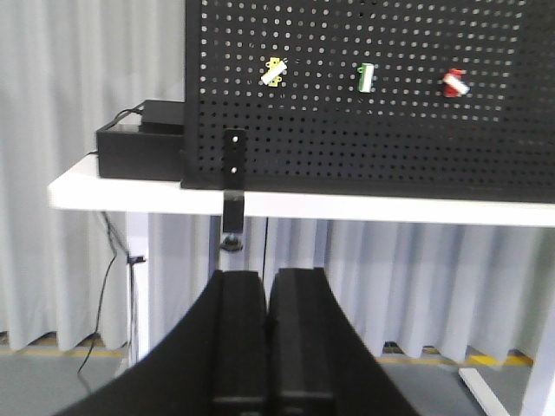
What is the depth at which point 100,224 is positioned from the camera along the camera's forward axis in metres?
1.35

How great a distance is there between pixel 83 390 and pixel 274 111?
1.16m

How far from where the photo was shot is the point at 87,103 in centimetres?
128.8

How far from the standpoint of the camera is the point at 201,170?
2.074 ft

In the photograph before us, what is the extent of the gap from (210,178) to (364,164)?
233 millimetres

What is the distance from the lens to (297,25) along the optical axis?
58.5 centimetres

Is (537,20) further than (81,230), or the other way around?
(81,230)

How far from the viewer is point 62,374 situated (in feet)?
4.49

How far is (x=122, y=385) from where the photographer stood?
71 mm

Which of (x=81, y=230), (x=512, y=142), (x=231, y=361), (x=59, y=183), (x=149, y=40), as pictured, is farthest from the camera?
(x=81, y=230)

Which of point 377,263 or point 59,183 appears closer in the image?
point 59,183

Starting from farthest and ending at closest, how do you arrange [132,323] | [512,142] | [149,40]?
[149,40]
[132,323]
[512,142]

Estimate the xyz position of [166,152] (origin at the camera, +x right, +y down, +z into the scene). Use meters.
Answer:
(-0.156, -0.057, 0.651)

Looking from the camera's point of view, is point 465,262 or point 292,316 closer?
point 292,316

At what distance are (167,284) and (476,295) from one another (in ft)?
3.48

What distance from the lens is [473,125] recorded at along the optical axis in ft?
2.13

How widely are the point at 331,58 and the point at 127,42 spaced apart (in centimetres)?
86.9

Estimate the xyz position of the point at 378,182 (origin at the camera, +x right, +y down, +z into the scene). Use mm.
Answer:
(169, -11, 655)

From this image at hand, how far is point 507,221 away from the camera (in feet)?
2.18

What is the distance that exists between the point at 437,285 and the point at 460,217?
37.97 inches

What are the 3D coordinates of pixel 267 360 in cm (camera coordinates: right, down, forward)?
(0.0, 3.4, 8.5)

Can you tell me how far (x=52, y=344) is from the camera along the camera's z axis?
58.31 inches

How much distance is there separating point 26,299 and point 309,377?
5.260ft
